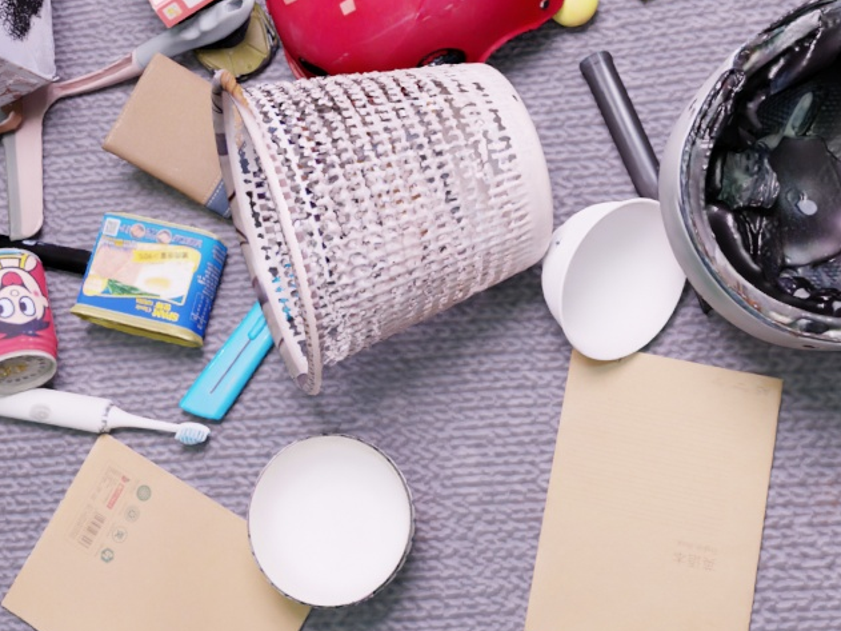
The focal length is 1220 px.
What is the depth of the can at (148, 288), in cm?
93.8
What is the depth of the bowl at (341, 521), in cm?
86.3
